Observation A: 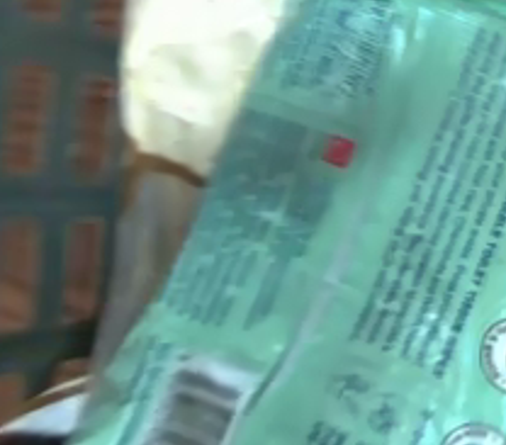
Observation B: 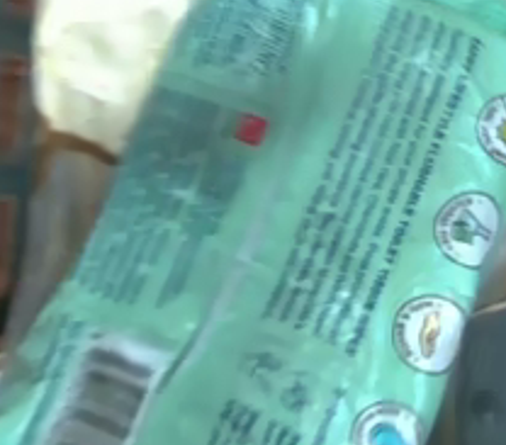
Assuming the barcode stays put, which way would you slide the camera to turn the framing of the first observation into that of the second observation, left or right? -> right
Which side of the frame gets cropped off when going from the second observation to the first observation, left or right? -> right
